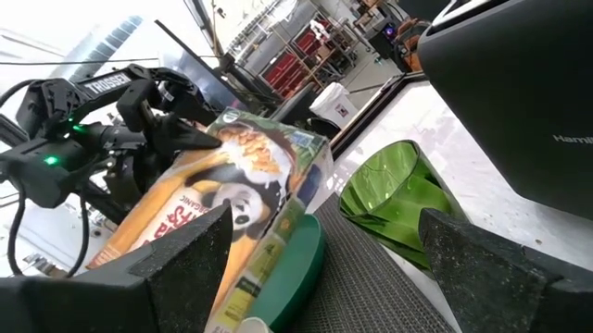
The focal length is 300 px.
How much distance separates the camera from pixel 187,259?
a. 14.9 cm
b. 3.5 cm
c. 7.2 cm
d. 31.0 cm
c
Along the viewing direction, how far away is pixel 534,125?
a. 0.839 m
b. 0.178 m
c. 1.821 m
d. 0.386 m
b
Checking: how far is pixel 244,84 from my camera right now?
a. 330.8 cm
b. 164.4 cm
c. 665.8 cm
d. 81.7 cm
b
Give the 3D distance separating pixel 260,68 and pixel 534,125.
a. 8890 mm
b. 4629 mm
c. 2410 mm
b
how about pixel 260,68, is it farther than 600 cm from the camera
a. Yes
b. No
b
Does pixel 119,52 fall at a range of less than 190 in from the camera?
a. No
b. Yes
b
